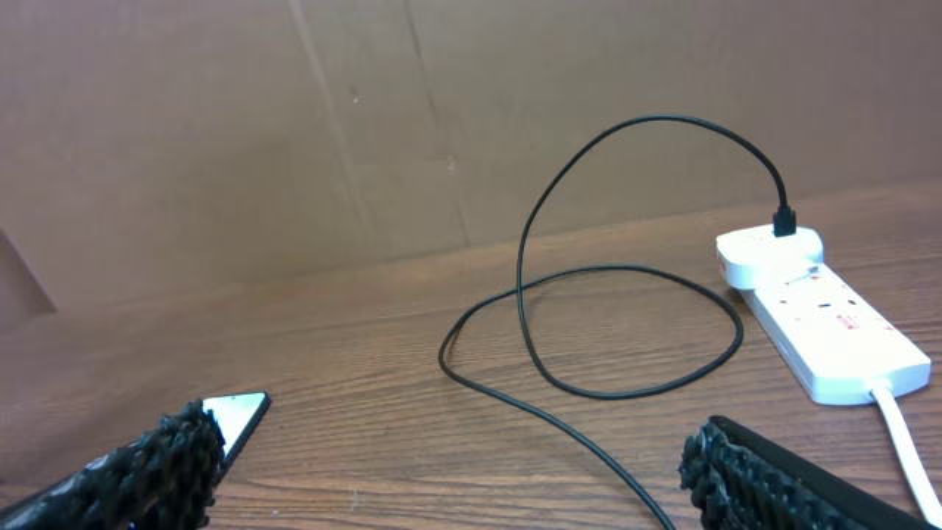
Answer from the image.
What's the approach distance from the fingertips to the phone at pixel (237, 410)?
Answer: 267mm
How should I move, left or right, to get my gripper in line with the phone at pixel (237, 410)?
Answer: left
